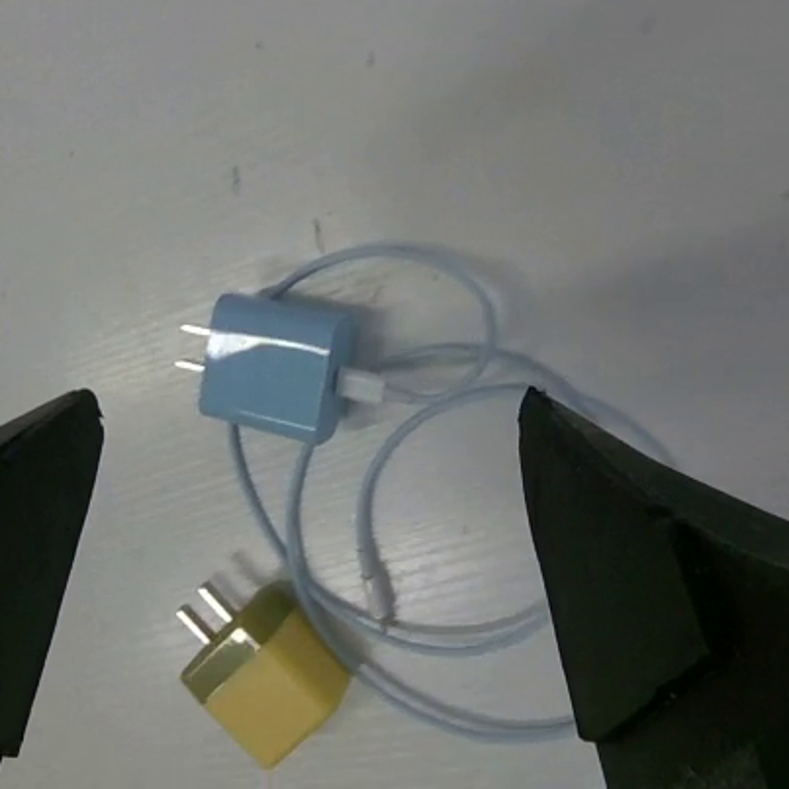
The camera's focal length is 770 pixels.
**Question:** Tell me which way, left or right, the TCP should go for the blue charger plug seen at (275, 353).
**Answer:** left

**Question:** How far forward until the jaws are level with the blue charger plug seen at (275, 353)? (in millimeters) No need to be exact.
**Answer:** 64

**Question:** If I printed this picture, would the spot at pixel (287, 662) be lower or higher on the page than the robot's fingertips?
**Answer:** lower

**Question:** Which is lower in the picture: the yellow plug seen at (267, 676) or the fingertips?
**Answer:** the yellow plug seen at (267, 676)

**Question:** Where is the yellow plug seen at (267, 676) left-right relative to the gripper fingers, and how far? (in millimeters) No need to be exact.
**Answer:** 16 to the left

